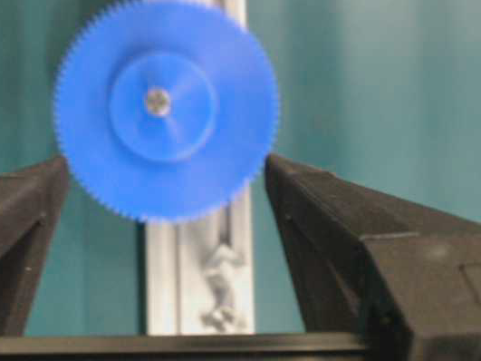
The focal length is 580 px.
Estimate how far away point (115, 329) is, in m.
0.37
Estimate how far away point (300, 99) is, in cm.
37.0
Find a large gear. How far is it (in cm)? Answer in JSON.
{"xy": [168, 104], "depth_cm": 29.1}
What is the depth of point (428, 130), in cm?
36.1
